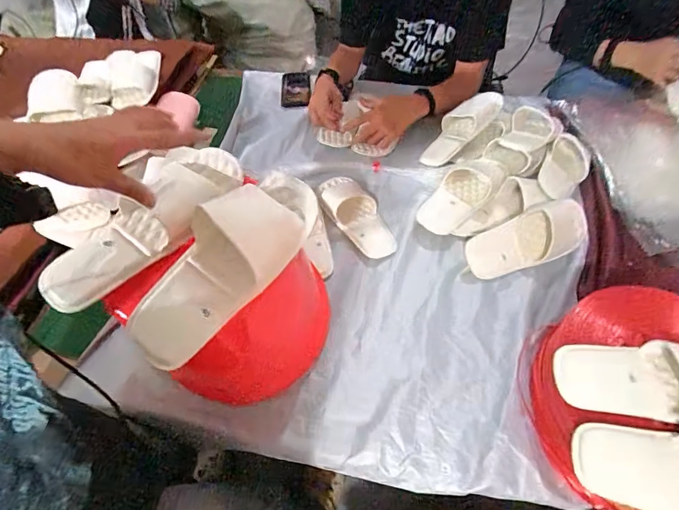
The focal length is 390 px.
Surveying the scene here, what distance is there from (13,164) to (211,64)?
3.262ft

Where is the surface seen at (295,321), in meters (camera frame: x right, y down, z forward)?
(-0.075, 0.111, 0.660)

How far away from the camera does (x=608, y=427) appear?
1.514 feet

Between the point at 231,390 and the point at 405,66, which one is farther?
the point at 405,66

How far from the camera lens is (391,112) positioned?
908 mm

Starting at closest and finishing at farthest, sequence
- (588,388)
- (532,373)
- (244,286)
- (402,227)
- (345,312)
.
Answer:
(244,286), (588,388), (532,373), (345,312), (402,227)

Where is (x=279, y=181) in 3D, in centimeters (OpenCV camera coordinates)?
(-7.8, -9.6, 51.2)

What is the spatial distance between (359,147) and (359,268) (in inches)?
13.03

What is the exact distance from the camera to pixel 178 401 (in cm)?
62.9

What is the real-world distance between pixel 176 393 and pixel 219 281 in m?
0.300

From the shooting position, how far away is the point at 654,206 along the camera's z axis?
754 millimetres

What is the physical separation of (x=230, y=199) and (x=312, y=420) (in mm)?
362

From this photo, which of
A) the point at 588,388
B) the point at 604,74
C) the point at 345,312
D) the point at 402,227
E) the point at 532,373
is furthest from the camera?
the point at 604,74

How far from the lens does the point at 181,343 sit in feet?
1.386

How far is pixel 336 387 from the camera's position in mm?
636

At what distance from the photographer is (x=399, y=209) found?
0.815 meters

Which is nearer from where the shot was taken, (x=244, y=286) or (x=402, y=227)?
(x=244, y=286)

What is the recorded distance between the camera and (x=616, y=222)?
2.523ft

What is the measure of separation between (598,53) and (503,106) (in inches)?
13.54

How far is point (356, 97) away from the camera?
100.5cm

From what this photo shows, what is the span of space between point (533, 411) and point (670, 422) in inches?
6.47

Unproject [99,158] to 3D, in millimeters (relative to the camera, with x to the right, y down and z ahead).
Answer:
(-237, -95, 387)

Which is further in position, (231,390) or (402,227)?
(402,227)
